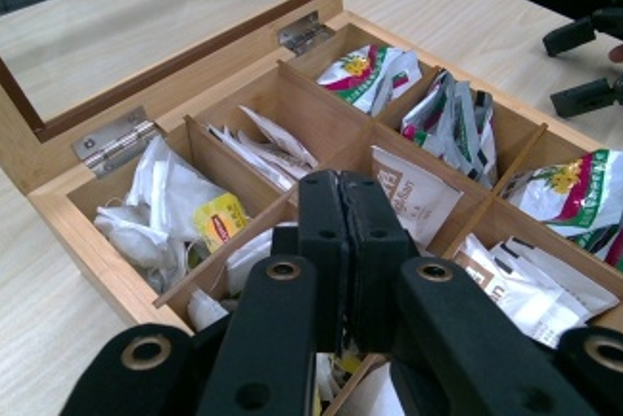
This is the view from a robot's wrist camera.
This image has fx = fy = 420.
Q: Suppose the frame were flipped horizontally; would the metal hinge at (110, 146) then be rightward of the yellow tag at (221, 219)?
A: yes
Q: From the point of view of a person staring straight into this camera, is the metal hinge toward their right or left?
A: right
